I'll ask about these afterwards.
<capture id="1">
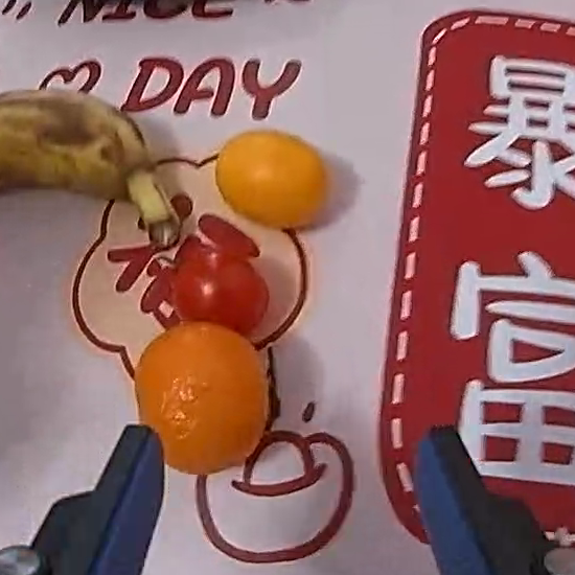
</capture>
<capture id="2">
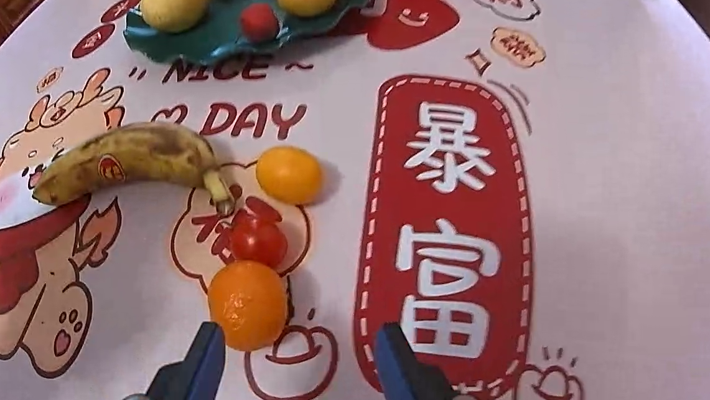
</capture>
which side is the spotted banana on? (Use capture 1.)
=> Left.
